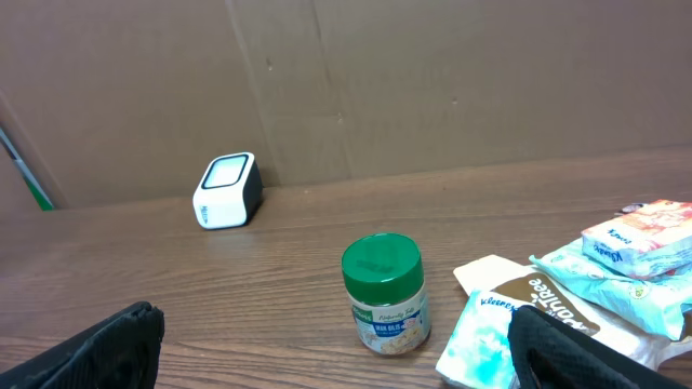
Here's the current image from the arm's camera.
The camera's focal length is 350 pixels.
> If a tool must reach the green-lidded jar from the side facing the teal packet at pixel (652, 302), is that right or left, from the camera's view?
Right
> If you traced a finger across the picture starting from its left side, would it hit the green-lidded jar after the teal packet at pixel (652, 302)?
No
